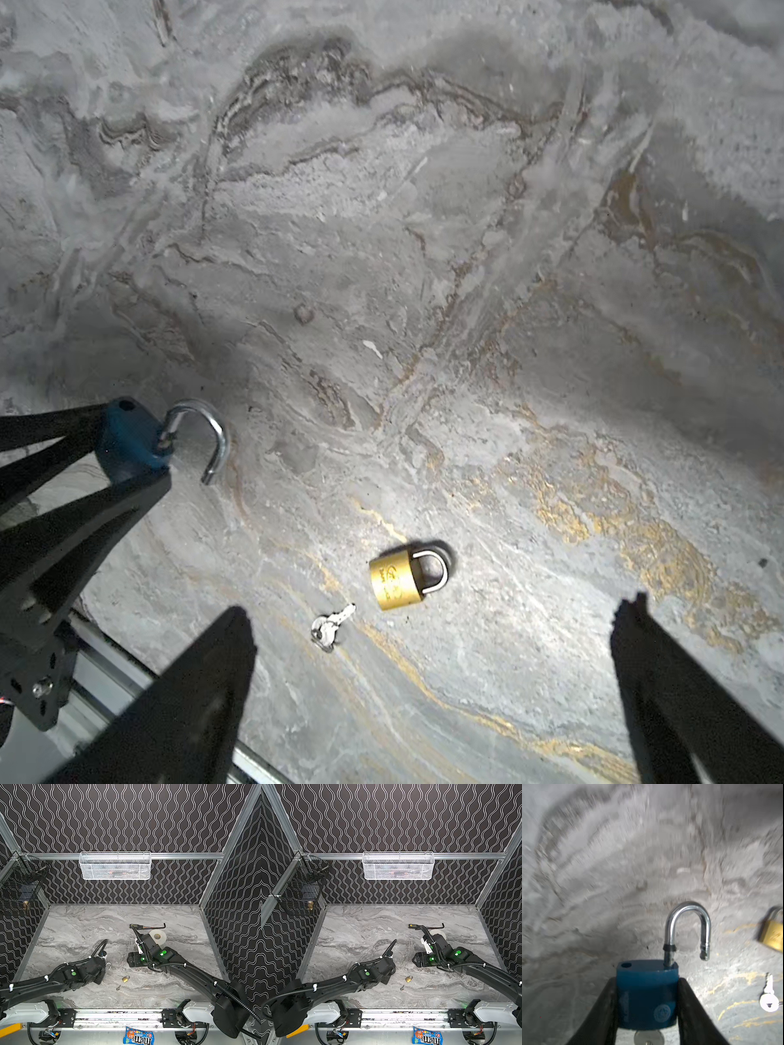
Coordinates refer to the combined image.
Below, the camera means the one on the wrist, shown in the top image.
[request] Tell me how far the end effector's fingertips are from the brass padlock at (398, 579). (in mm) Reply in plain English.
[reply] Straight-line range from the fingertips to the brass padlock at (398, 579): 135 millimetres.
